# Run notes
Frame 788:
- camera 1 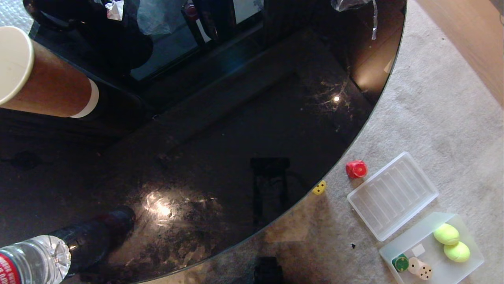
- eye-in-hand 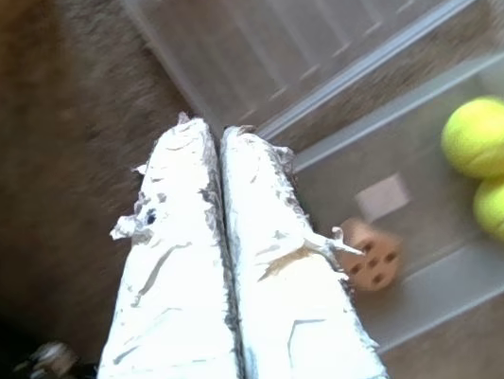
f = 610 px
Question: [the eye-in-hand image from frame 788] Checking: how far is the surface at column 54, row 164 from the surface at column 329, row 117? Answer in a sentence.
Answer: Measured in 3D, the distance from the surface at column 54, row 164 to the surface at column 329, row 117 is 256 millimeters.

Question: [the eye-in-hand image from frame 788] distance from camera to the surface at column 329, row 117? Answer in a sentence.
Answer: The range from the camera to the surface at column 329, row 117 is 564 millimeters.

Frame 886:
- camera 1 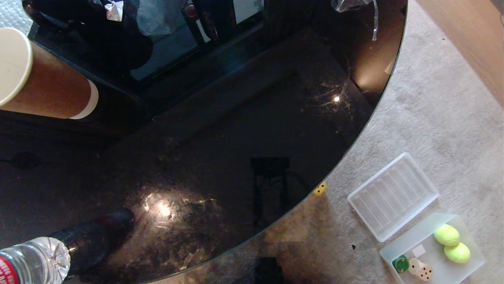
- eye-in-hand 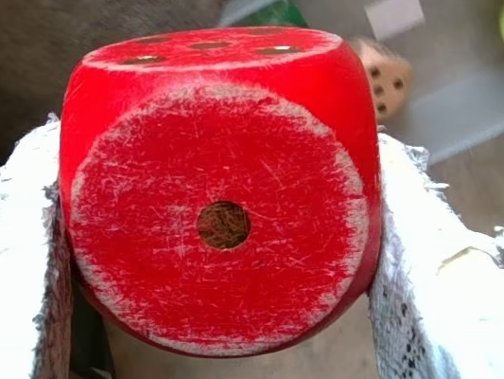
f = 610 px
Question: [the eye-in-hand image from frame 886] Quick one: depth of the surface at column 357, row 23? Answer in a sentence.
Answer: The surface at column 357, row 23 lies at roughly 507 millimeters from the camera.

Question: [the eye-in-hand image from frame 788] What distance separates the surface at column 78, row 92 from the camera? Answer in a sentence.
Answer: By my estimate, the surface at column 78, row 92 is 540 millimeters from the camera.

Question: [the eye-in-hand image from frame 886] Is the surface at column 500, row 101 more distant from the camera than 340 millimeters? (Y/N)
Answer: Y

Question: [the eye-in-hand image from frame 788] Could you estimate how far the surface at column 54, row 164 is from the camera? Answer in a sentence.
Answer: The distance between the camera and the surface at column 54, row 164 comes out to 552 millimeters.

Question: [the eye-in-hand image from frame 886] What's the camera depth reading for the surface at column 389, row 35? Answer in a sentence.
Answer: Looking through the camera, the surface at column 389, row 35 is about 514 millimeters away.

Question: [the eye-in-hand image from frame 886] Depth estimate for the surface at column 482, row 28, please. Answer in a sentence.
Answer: The surface at column 482, row 28 appears at a camera distance of 521 millimeters.

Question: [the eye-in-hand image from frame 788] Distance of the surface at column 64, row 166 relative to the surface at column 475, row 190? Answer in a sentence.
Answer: The straight-line distance between the surface at column 475, row 190 and the surface at column 64, row 166 is 372 millimeters.

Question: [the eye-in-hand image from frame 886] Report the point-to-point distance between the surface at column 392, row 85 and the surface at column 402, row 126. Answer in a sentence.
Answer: Between the surface at column 392, row 85 and the surface at column 402, row 126, the distance is 57 millimeters.

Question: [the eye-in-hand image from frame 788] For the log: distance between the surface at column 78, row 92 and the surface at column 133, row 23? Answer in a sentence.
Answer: distance from the surface at column 78, row 92 to the surface at column 133, row 23 is roughly 79 millimeters

